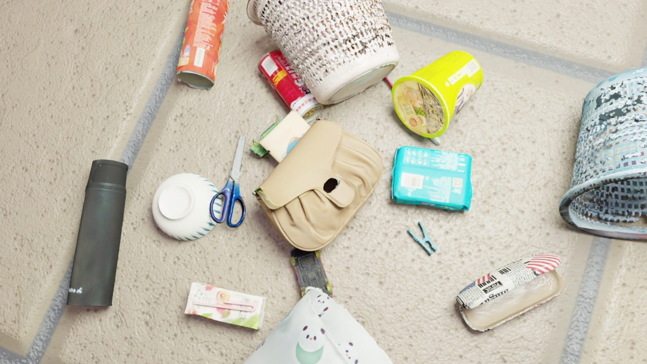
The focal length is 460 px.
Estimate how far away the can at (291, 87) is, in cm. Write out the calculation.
Edge pixels: (265, 55), (315, 119)
True size: about 14.3 cm
Apparent size = sqrt((315 - 265)^2 + (119 - 55)^2) = 81 px
Depth = focal length * true size / apparent size = 460 * 14.3 / 81 = 81.2 cm
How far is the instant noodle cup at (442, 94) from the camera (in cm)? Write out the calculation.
Edge pixels: (464, 51), (405, 125)
True size: about 15.5 cm
Apparent size = sqrt((464 - 405)^2 + (125 - 51)^2) = 95 px
Depth = focal length * true size / apparent size = 460 * 15.5 / 95 = 75.1 cm
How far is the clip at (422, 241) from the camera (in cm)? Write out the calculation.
Edge pixels: (417, 223), (436, 250)
True size: about 5.3 cm
Apparent size = sqrt((436 - 417)^2 + (250 - 223)^2) = 33 px
Depth = focal length * true size / apparent size = 460 * 5.3 / 33 = 73.9 cm
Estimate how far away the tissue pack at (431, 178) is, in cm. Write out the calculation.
Edge pixels: (391, 178), (470, 178)
True size: about 12.9 cm
Apparent size = 470 - 391 = 79 px
Depth = focal length * true size / apparent size = 460 * 12.9 / 79 = 75.1 cm
